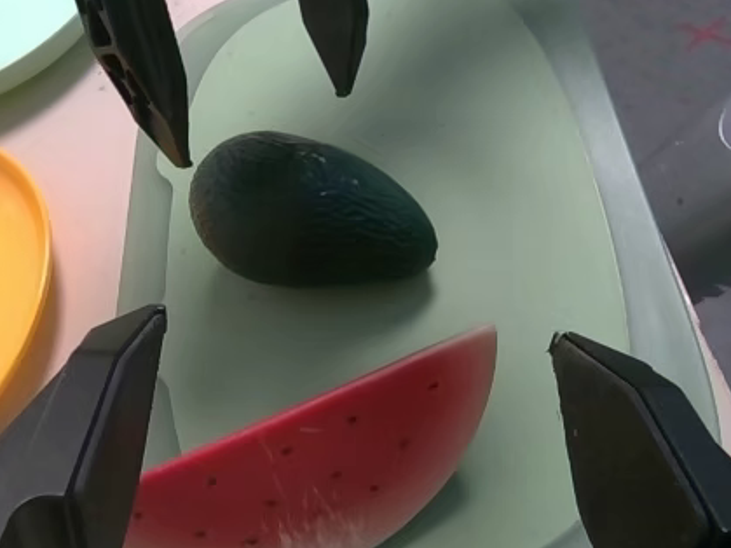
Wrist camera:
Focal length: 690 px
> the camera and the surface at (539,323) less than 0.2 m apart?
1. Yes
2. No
2
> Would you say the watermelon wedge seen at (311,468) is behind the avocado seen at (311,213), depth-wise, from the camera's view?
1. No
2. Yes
1
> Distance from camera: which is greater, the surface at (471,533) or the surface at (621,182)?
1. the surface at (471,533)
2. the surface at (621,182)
2
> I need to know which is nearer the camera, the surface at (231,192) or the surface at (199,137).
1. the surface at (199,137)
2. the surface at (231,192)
2
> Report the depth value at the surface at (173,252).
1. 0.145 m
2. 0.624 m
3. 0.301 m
3
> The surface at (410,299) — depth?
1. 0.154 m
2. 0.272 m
2
